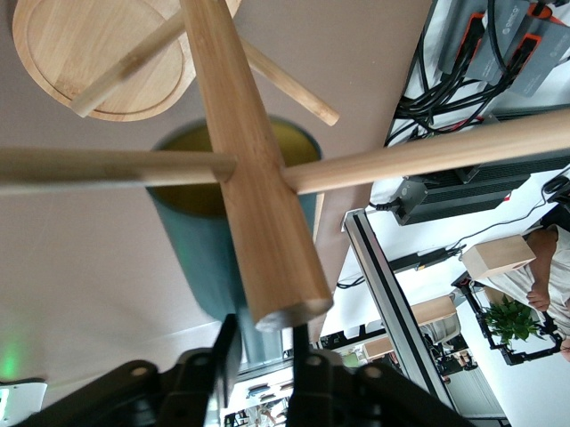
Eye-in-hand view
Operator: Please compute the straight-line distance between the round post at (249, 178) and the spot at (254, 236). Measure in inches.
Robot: 0.8in
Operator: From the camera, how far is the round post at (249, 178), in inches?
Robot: 4.3in
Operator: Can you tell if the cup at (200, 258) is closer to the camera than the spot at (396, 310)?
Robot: Yes
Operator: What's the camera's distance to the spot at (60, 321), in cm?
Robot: 72.8cm
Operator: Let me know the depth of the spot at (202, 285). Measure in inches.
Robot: 5.5in
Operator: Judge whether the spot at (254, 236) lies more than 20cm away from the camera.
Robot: No
